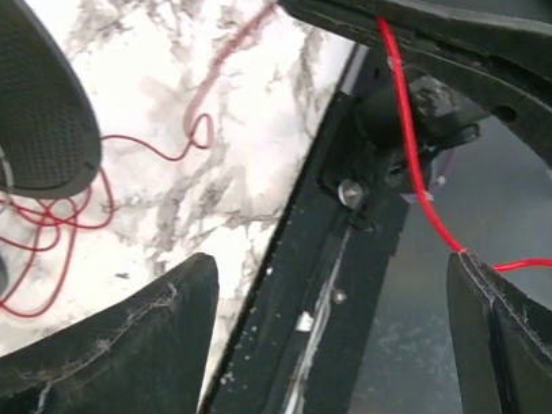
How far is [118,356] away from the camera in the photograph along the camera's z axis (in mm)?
89

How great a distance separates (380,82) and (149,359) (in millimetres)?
547

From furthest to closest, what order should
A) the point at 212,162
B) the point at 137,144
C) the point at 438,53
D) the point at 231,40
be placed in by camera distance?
the point at 231,40, the point at 212,162, the point at 137,144, the point at 438,53

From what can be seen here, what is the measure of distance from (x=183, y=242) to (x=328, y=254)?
14.1 cm

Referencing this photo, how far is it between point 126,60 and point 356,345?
302mm

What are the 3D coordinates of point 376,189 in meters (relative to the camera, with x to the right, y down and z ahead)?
(0.101, -0.018, 0.577)

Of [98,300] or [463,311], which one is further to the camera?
[98,300]

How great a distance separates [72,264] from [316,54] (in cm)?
30.5

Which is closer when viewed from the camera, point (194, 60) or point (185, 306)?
point (185, 306)

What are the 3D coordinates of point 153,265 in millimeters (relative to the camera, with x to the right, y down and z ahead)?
(-83, 40, 429)

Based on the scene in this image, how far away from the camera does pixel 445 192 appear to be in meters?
0.65

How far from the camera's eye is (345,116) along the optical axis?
0.57 metres

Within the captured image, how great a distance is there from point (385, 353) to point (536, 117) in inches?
16.03

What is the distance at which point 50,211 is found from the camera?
1.300ft

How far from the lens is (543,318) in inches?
3.69

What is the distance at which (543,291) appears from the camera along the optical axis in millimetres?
736

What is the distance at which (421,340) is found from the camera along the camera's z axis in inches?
22.69

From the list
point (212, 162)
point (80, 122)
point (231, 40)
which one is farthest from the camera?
point (231, 40)

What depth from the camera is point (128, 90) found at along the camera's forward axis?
17.52 inches

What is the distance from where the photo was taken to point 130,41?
454 millimetres

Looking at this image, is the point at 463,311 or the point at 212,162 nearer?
the point at 463,311

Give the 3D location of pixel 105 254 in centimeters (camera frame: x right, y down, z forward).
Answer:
(-11.1, 3.1, 41.1)

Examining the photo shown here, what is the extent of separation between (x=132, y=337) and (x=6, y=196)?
321 millimetres
